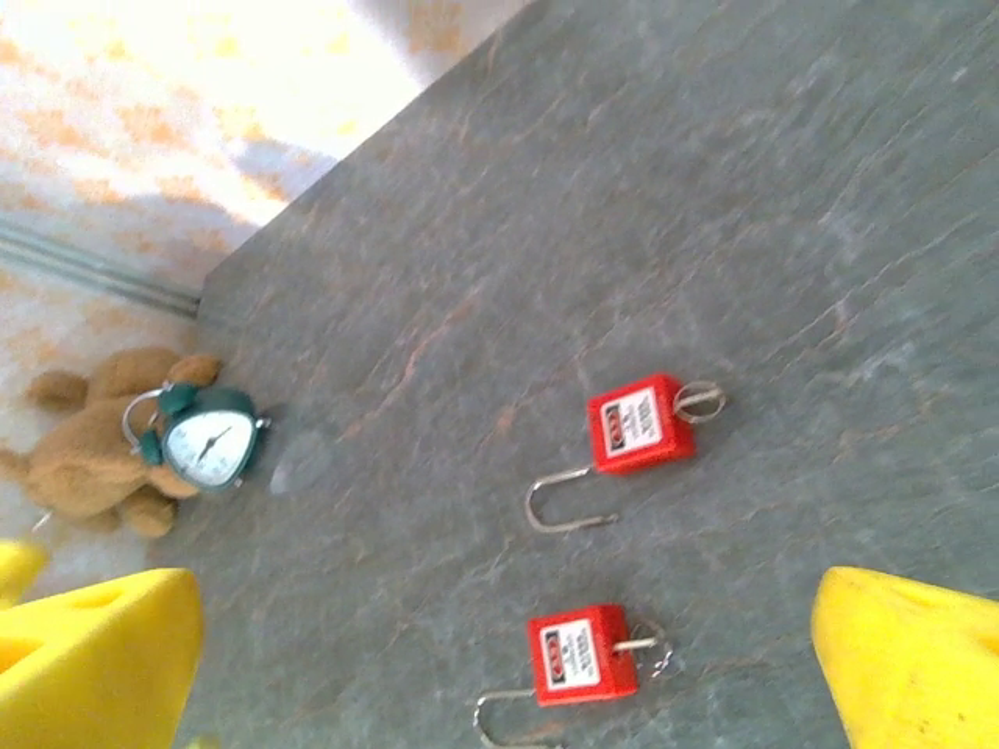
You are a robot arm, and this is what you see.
Prompt: Suppose the green alarm clock and a cup placed at the exact middle of the image trade positions. Which way does the cup travel, right or left?
Response: left

Prompt: To help someone find the green alarm clock, should I tell them to look right of the red padlock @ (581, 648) in the image?
Response: no

Prompt: If a fog effect that thickens with distance were added to this image, which of the green alarm clock or the red padlock would look more washed out?
Response: the green alarm clock

Prompt: Suppose a leash fixed at the camera lets a toy go as far as the green alarm clock at most. Could the toy get to the red padlock?
Response: yes

